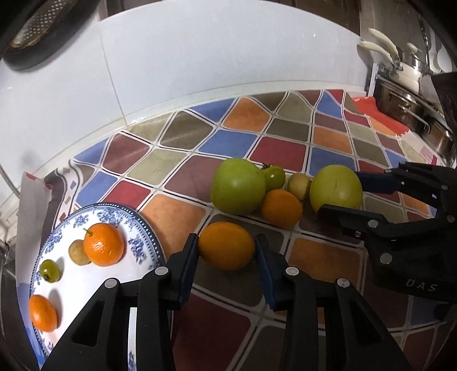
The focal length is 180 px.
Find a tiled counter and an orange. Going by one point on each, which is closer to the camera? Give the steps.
Tiled counter: at (228, 151), depth ≈ 23.1 cm
Orange: at (226, 246), depth ≈ 10.6 cm
Depths: 10.6 < 23.1
Answer: orange
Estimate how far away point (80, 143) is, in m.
0.221
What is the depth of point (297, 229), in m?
0.144
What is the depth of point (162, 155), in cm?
24.3
